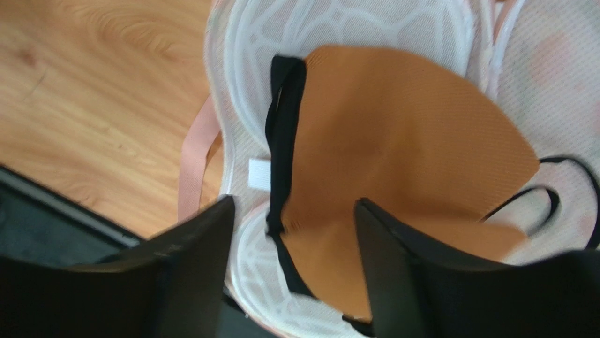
The laundry bag @ (521,48) sideways from the fingers: how far (inches)? Number only. Positive means left.
=> -5.5
Depth estimate for the laundry bag @ (521,48), please. Report lengths in inches. Number only.
=> 7.2
